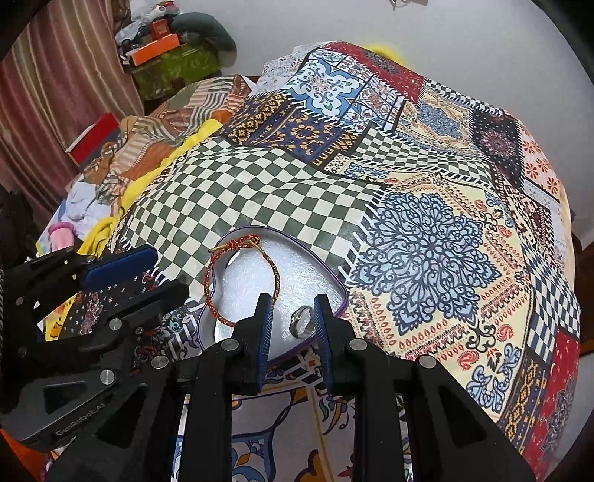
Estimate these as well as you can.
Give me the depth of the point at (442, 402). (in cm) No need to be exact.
Approximately 5 cm.
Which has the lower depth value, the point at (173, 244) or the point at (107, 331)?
The point at (107, 331), it seems.
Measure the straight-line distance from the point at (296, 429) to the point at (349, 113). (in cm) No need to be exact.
About 41 cm apart.
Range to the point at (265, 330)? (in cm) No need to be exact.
Roughly 9 cm from the viewpoint.
